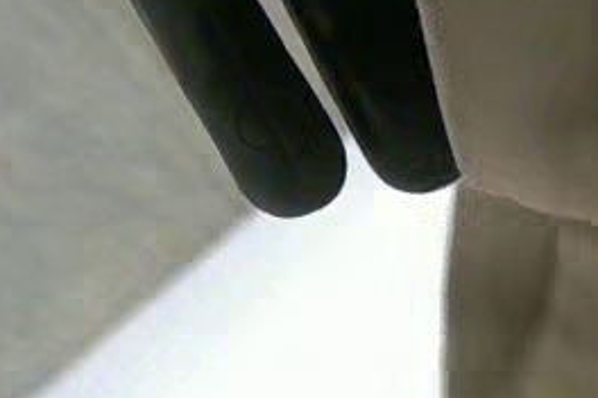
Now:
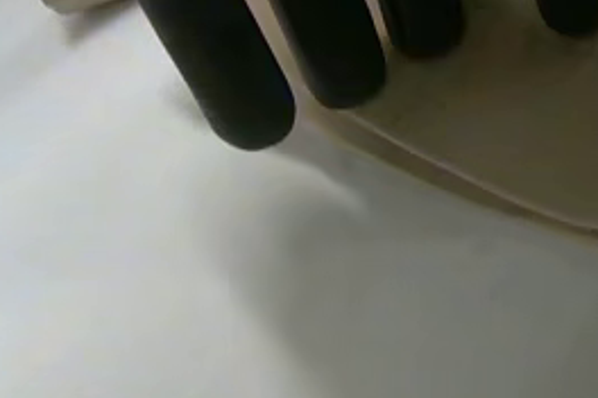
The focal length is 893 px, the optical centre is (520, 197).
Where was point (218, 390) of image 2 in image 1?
out of view
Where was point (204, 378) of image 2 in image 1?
out of view
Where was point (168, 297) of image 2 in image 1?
out of view
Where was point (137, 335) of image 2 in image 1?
out of view
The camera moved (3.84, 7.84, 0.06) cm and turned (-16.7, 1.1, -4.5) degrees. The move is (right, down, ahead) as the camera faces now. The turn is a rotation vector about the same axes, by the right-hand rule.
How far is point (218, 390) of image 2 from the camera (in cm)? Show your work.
Match in image 1: out of view, so can't triangulate
Estimated depth ≈ 25.9 cm
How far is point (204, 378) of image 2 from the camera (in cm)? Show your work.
Match in image 1: out of view, so can't triangulate
Estimated depth ≈ 26.3 cm
